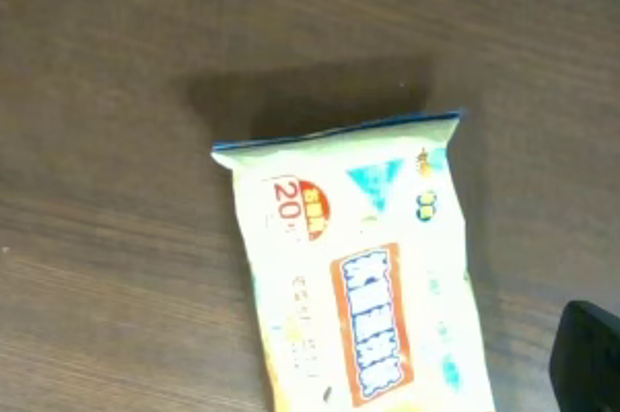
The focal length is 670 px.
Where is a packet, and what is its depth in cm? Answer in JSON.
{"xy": [345, 198], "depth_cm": 34.2}
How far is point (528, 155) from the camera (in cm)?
39.2
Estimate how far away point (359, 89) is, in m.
0.382
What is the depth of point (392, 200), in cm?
34.2
